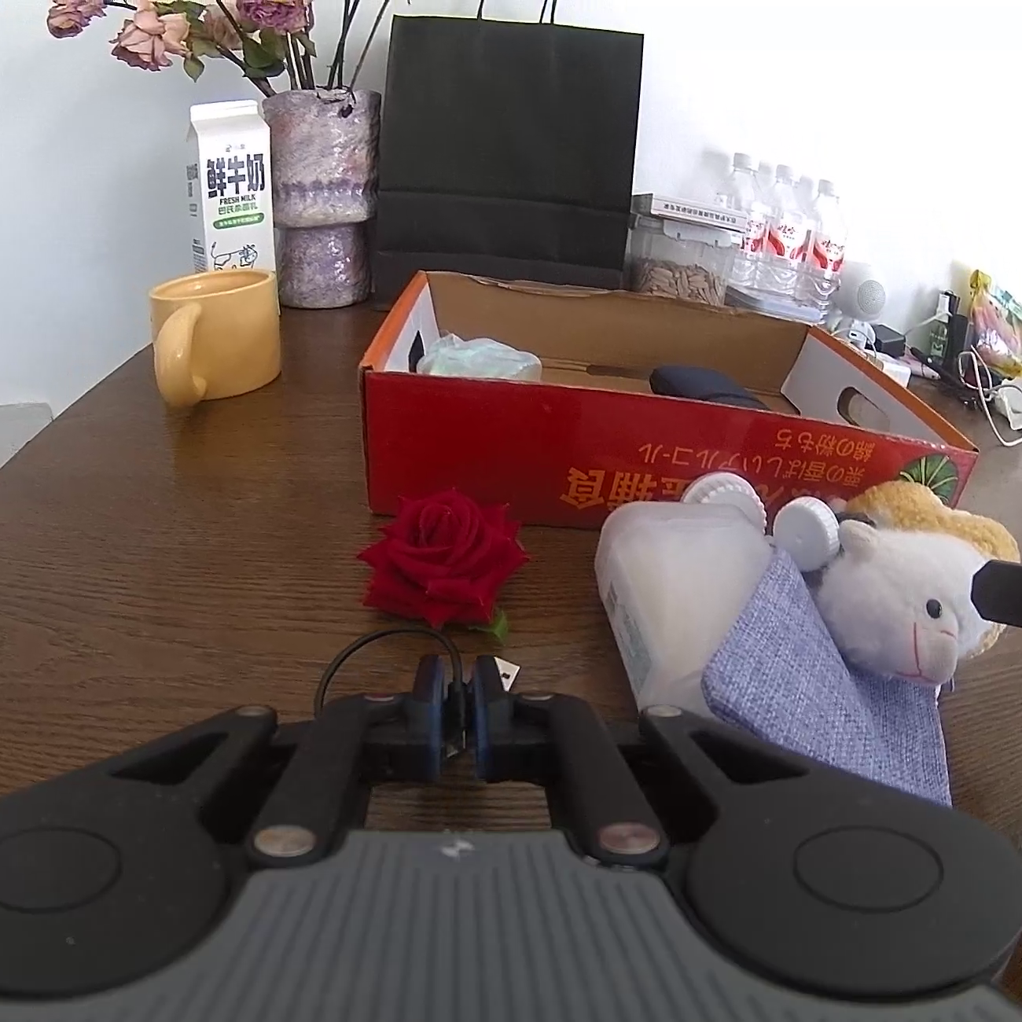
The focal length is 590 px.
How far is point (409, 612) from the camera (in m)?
0.208
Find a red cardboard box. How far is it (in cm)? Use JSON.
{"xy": [620, 449], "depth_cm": 23.9}
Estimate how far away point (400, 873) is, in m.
0.053
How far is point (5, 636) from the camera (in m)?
0.189
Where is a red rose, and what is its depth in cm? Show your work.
Position in the image: (444, 568)
Opposite edges: (378, 538), (509, 580)
Span in pixels = √((509 - 378)² + (580 - 538)²) = 138 px
Real span ≈ 5.0 cm
Distance from the camera = focal length · real span / span in pixels = 590 · 5.0 / 138 = 21.4 cm
